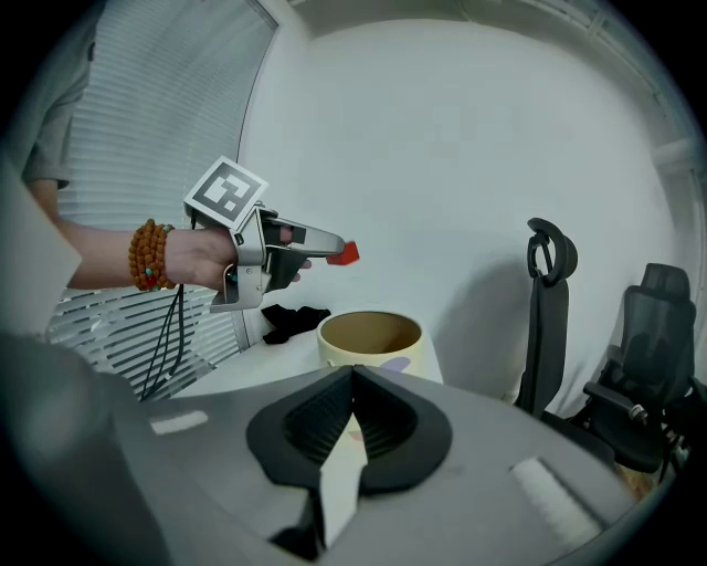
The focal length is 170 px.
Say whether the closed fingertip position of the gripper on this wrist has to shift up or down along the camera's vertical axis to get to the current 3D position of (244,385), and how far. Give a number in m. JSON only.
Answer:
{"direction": "down", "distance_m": 0.203}

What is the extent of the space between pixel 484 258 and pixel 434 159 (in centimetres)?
41.5

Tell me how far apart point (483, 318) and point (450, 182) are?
539 mm

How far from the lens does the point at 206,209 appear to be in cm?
11.9

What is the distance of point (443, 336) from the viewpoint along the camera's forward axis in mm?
615

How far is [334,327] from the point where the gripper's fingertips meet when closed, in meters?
0.226

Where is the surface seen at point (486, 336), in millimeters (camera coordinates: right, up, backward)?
(541, -225, -562)

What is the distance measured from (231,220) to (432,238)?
60.3 cm

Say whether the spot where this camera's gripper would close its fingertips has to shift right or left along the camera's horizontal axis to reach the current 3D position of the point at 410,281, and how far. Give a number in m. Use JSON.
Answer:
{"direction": "right", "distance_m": 0.219}

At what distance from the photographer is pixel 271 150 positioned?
1.710 ft

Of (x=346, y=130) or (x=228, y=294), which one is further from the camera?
(x=346, y=130)

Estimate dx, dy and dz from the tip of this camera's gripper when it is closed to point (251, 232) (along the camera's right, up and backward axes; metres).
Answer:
(-0.095, 0.102, -0.039)

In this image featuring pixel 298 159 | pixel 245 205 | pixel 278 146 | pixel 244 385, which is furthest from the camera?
pixel 298 159

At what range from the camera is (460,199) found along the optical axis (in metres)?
0.516

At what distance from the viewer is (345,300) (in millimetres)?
702

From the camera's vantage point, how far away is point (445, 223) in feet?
1.797

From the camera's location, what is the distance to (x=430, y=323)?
62.2cm

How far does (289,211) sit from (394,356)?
0.736 metres

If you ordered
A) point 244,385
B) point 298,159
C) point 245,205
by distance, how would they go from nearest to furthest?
point 245,205 → point 244,385 → point 298,159

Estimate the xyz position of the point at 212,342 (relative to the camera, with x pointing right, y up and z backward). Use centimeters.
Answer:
(-43.2, -18.4, -40.0)

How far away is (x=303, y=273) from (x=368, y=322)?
18.62 inches

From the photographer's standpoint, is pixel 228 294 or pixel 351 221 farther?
pixel 351 221

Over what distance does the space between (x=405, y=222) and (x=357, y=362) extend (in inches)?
21.25

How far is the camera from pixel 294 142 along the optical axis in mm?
626

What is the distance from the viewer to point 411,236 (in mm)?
590

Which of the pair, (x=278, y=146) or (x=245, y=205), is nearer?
(x=245, y=205)

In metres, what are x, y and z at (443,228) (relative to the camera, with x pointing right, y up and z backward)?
(0.324, 0.196, -0.553)
